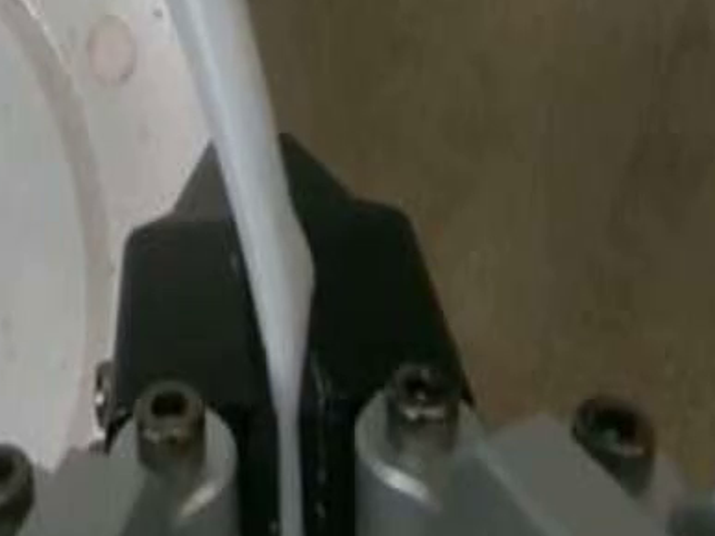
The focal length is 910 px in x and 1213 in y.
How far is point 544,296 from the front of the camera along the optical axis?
76.4cm

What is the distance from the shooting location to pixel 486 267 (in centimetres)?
76.6

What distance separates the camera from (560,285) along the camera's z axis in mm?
760

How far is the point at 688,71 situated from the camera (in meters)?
0.703

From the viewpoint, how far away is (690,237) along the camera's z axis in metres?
0.734

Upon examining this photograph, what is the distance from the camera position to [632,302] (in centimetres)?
75.3

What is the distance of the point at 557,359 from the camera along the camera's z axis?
0.776 m

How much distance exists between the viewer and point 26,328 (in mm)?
190

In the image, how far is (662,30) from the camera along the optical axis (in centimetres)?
69.8
